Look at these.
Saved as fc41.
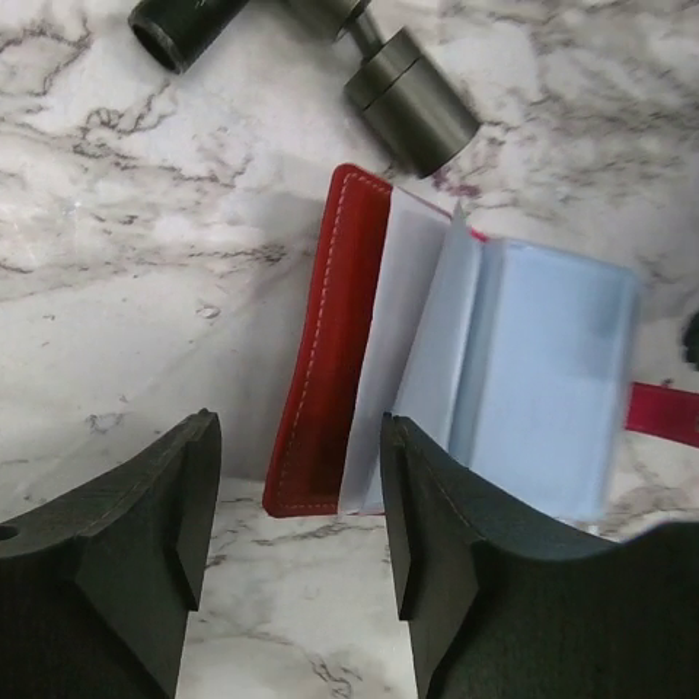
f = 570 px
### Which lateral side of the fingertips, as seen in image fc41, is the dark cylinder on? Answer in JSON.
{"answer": "left"}

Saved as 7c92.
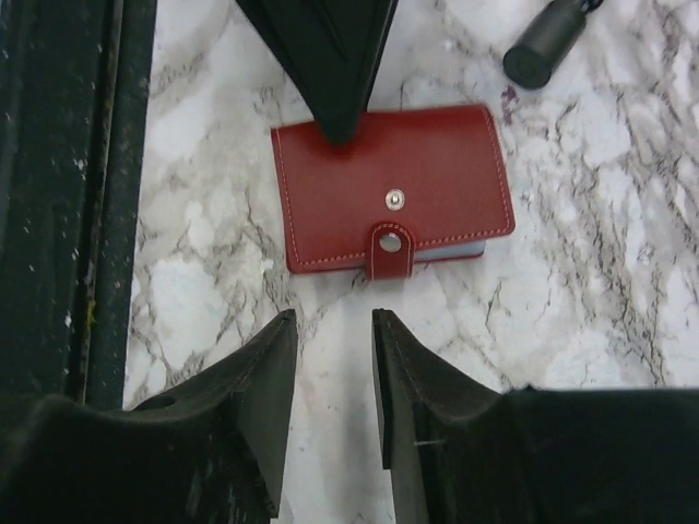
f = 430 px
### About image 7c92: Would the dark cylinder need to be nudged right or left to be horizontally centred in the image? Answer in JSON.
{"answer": "left"}

